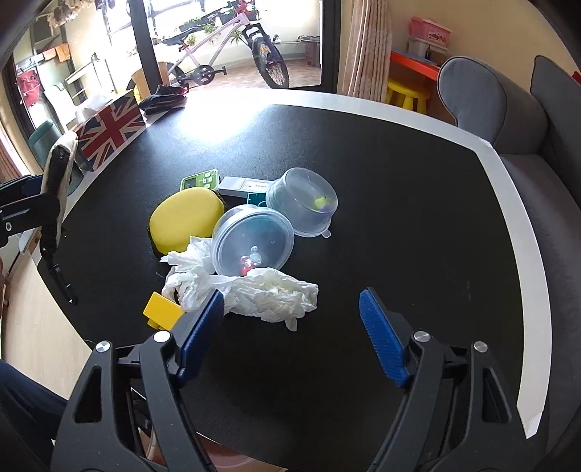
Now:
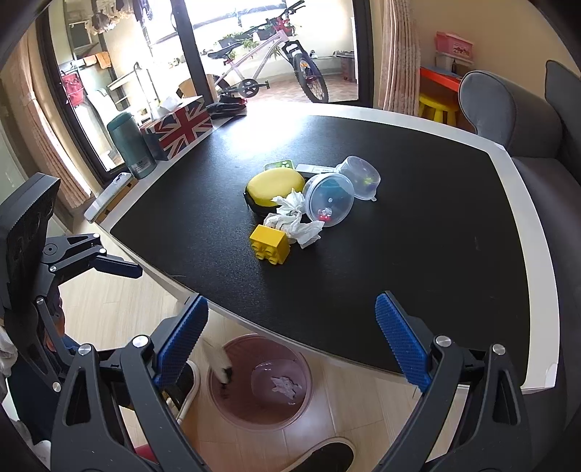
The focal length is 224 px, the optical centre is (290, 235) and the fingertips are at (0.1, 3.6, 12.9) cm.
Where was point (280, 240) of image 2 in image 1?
[177, 320]
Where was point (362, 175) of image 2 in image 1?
[308, 198]
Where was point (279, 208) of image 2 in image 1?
[177, 267]
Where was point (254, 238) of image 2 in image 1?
[148, 315]
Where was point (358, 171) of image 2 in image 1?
[301, 194]
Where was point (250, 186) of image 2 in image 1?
[152, 222]
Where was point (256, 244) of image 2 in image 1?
[151, 323]
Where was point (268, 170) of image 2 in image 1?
[182, 192]
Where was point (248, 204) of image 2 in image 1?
[152, 246]
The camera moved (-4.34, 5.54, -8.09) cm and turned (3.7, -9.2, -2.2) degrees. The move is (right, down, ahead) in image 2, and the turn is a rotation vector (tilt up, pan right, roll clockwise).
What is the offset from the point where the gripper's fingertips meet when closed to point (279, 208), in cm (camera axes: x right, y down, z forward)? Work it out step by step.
Same point in image 1: (177, 267)
Lens distortion: large, but it has little effect on this depth
Without the rotation = (177, 267) rotated by (-3.7, 9.2, 2.2) degrees = (217, 276)
Shift in y = 276 - 208 = 68 px
Pixels from centre = 276 - 235 = 41 px
Depth = (focal length * move down - pixels from centre * move ahead) / shift = (224 * 5.54 - 41 * (-8.09)) / 68 = (1240.96 - (-331.69)) / 68 = 1572.65 / 68 = 23.1 cm
Right of the camera = (x - centre x) * depth / focal length = (279 - 290) * 23.1 / 224 = -1.1 cm
Down from the camera = (y - centre y) * depth / focal length = (208 - 235) * 23.1 / 224 = -2.8 cm
Offset = (right, down, depth) - fingertips = (-1.1, -2.8, 23.1) - (0.1, 3.6, 12.9) = (-1.2, -6.4, 10.2) cm
Between the fingers? no
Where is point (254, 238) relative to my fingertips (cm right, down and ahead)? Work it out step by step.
Same point in image 1: (148, 315)
Lens distortion: too large to triangulate
Depth by eye ~ 21.5 cm
Right of the camera = (x - centre x) * depth / focal length = (254 - 290) * 21.5 / 224 = -3.5 cm
Down from the camera = (y - centre y) * depth / focal length = (238 - 235) * 21.5 / 224 = 0.3 cm
Offset = (right, down, depth) - fingertips = (-3.5, 0.3, 21.5) - (0.1, 3.6, 12.9) = (-3.6, -3.3, 8.6) cm
Between the fingers? no
